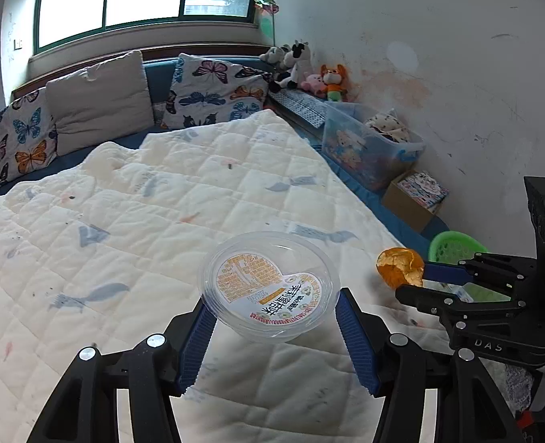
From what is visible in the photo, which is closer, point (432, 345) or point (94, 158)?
point (432, 345)

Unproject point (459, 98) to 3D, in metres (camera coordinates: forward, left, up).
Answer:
(0.704, -0.767, 0.517)

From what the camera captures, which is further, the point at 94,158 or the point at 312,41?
the point at 312,41

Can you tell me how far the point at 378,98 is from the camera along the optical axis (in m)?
1.077

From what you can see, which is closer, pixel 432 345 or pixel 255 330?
pixel 255 330

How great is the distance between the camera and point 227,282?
0.373ft

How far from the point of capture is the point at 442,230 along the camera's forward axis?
875mm

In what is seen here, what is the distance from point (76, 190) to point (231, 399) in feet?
1.196

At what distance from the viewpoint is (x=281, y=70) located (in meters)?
1.415

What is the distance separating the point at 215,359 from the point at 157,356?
13.4cm

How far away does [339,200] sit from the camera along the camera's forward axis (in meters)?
0.363

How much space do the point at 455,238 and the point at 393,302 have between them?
1.019 feet

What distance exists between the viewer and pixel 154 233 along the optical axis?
10.51 inches

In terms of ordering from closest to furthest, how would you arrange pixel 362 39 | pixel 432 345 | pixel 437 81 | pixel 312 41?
pixel 432 345
pixel 437 81
pixel 362 39
pixel 312 41

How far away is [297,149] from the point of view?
44.4 cm

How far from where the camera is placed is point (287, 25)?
1434 millimetres

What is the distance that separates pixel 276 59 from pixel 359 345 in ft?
5.652

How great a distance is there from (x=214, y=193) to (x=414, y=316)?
0.984 ft

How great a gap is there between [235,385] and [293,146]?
0.400 metres

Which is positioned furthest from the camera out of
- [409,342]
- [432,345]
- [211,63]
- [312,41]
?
[312,41]

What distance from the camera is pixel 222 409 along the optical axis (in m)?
0.148

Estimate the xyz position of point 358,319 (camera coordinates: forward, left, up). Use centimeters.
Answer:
(8.9, -3.4, -3.9)

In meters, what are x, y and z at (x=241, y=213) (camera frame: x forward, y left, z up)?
(0.312, 0.039, 0.010)
